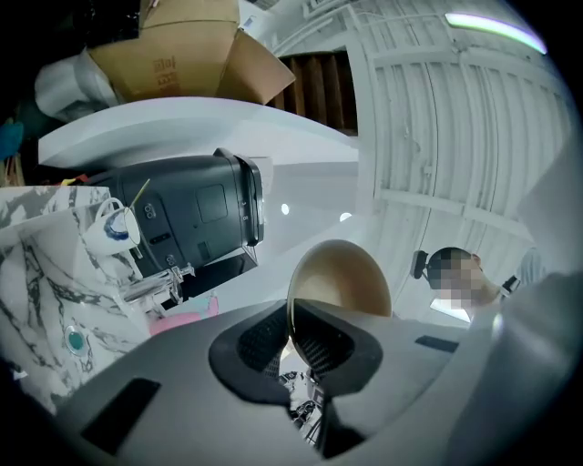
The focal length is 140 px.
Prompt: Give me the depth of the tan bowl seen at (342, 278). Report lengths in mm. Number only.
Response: 139

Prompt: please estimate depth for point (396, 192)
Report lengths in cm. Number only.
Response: 130.1

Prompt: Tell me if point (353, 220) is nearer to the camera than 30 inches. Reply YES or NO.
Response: NO.

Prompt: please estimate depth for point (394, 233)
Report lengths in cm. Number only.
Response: 157.4

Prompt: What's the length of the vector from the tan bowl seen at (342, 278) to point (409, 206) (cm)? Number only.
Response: 187.8

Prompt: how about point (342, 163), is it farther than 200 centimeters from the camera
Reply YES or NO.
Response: YES.

